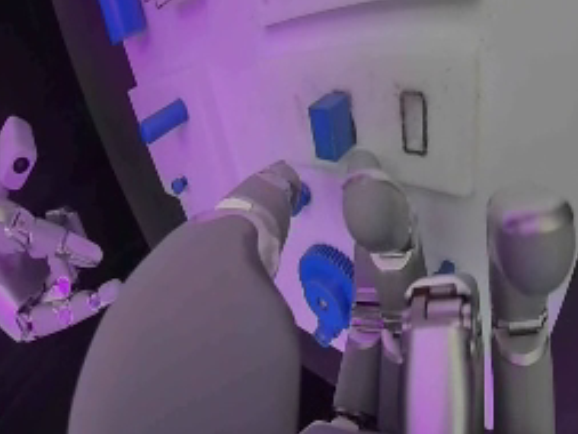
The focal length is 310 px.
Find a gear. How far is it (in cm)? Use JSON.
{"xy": [318, 284], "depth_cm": 21.0}
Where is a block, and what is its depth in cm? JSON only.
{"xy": [327, 119], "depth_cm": 12.6}
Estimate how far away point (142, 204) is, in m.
0.49
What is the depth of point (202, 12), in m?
0.17
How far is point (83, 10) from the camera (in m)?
0.30
